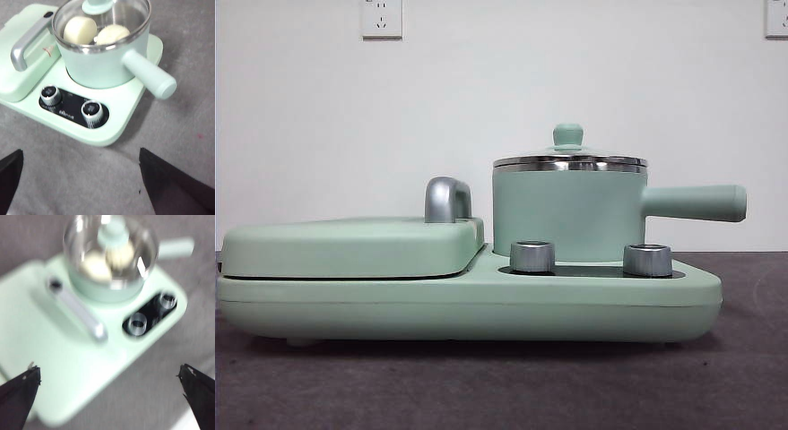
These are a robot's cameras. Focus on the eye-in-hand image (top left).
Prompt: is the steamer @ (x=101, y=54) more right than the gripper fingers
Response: yes

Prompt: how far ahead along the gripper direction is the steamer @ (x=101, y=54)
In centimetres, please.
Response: 18.9 cm

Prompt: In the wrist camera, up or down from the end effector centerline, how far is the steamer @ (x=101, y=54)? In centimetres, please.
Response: 3.9 cm up

